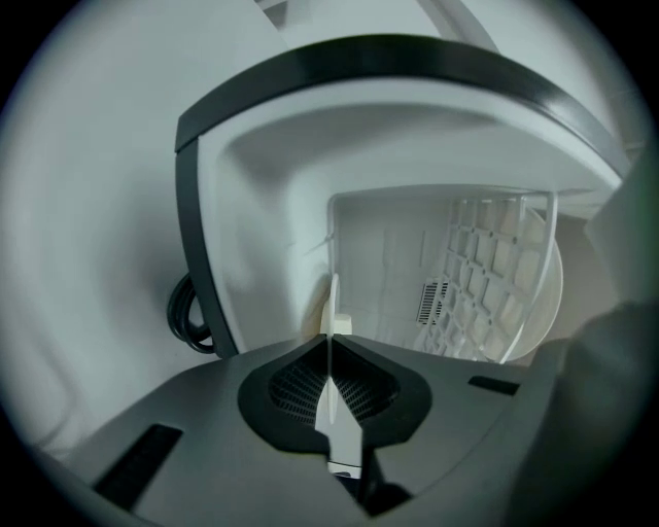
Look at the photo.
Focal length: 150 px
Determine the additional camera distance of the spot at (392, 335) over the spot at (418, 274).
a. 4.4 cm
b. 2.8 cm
a

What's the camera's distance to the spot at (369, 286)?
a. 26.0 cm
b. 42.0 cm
a

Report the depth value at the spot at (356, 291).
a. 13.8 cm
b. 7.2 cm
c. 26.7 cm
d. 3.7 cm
c

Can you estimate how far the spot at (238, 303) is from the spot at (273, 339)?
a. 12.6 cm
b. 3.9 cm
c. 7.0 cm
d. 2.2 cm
b

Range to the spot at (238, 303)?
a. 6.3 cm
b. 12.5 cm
a

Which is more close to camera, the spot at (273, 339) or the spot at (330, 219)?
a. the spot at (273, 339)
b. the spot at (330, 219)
a

